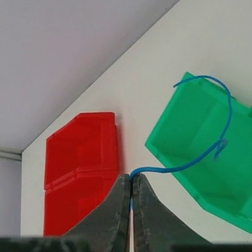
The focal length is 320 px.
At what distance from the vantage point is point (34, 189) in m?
0.906

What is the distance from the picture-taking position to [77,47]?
0.707m

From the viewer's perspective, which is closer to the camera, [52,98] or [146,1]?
[146,1]

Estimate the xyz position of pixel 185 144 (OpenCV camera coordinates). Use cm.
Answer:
(9.1, 2.8, 48.9)

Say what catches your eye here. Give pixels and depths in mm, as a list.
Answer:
- green bin (237, 160): 428 mm

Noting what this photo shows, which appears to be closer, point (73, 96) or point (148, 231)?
point (148, 231)

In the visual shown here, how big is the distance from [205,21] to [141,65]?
15.9 centimetres

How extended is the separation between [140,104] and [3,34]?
1.008 feet

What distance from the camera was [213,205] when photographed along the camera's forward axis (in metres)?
0.358

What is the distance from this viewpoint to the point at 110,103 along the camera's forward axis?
27.83 inches

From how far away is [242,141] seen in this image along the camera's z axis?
42.9cm

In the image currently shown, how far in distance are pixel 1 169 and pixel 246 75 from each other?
0.823m

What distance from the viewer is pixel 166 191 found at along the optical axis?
0.516 m

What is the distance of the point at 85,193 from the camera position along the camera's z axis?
667 millimetres

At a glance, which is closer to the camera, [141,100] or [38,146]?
[141,100]

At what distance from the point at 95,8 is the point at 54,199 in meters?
0.389

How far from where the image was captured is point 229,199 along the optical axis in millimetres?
398

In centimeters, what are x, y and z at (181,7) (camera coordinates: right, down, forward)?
(10.3, -21.8, 60.2)
